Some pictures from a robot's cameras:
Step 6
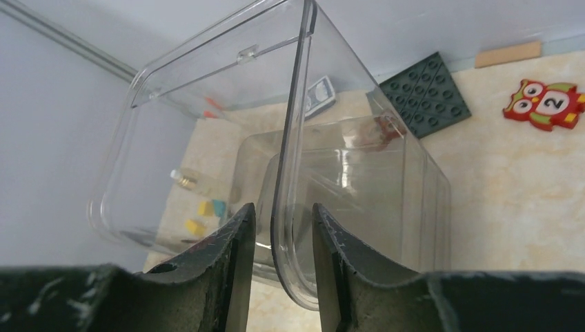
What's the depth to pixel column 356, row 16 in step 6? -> Approximately 44.8 cm.
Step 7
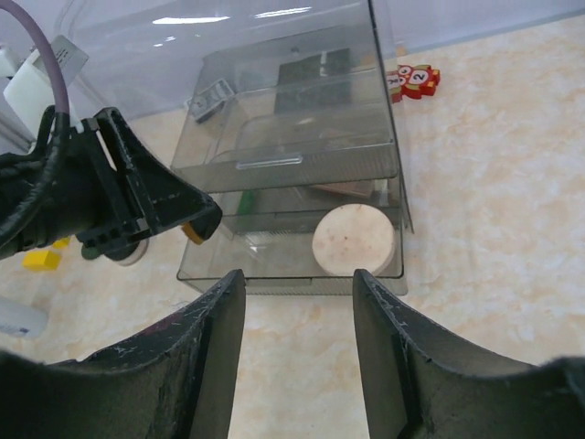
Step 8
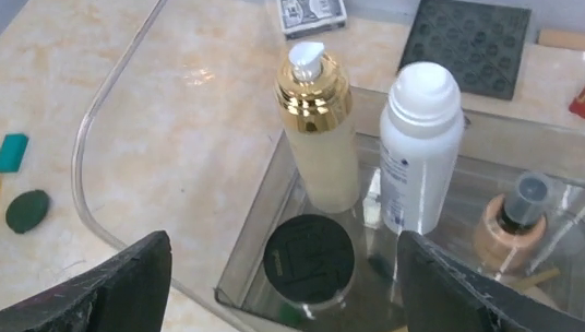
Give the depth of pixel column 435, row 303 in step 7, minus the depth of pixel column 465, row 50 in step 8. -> -12.1 cm.
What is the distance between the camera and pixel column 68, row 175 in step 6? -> Approximately 72.2 cm.
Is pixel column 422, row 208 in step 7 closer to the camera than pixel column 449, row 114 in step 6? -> No.
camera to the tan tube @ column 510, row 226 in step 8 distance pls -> Approximately 27.6 cm.
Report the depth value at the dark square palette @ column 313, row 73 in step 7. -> Approximately 63.6 cm.
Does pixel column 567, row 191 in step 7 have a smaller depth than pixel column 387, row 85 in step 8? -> Yes.
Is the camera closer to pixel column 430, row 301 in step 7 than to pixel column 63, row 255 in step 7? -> Yes.
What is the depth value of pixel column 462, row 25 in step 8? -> Approximately 56.1 cm.
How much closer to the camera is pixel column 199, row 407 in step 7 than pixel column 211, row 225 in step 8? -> 41.8 cm.
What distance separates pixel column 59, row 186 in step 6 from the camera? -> Approximately 71.0 cm.
